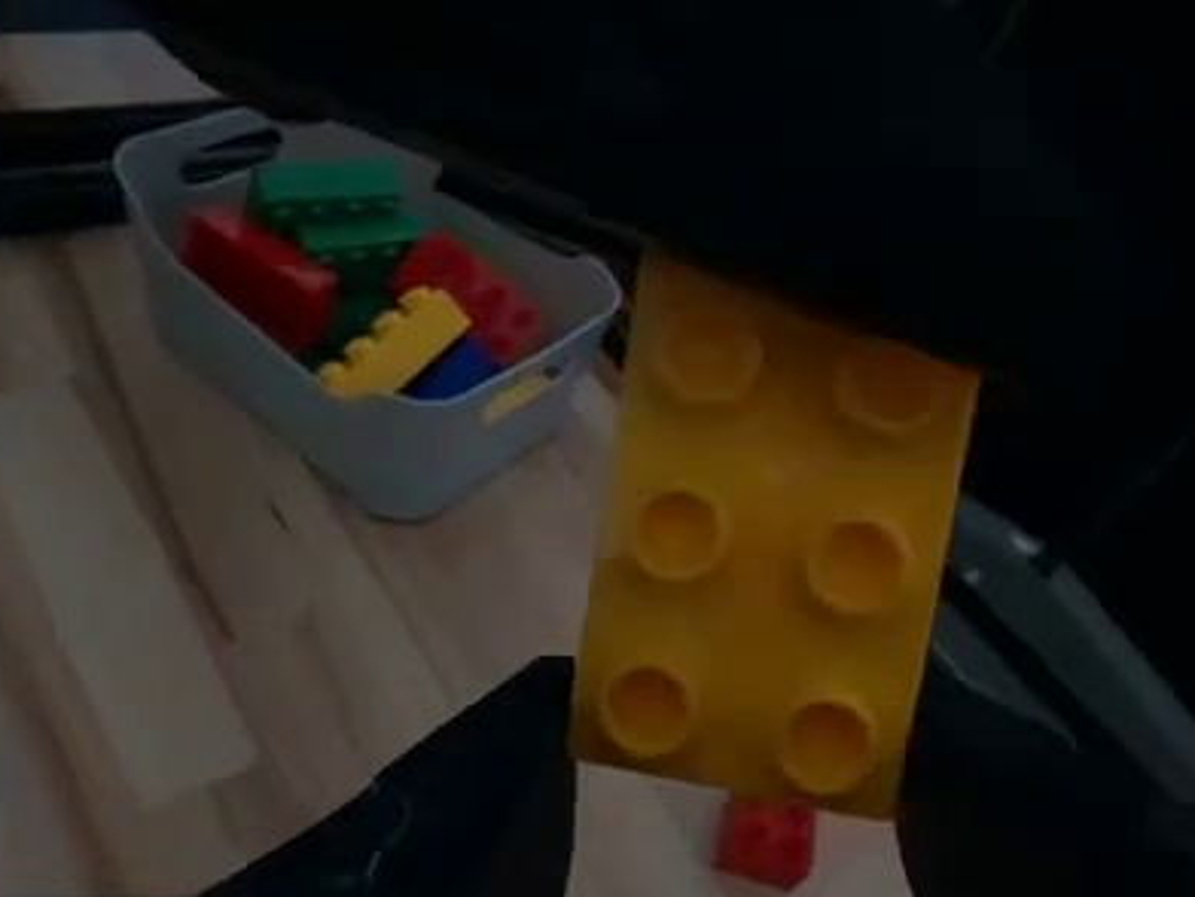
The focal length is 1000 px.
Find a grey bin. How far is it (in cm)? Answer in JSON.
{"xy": [403, 450], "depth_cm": 39.5}
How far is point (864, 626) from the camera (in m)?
0.093
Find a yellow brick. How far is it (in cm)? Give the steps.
Position in the image: (791, 419)
Opposite edges: (610, 508), (940, 571)
Size in pixels = √((940 − 610)² + (571 − 508)²) = 336 px
Physical size ≈ 3.1 cm
Depth = focal length × physical size ÷ size in pixels = 1000 × 3.1 ÷ 336 = 9.2 cm
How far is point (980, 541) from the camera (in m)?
1.853
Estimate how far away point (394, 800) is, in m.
0.071
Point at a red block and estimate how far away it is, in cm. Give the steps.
Position in the image: (248, 263)
Opposite edges: (189, 216), (325, 324)
Size in pixels = √((325 − 189)² + (324 − 216)²) = 174 px
Physical size ≈ 7.8 cm
Depth = focal length × physical size ÷ size in pixels = 1000 × 7.8 ÷ 174 = 44.8 cm
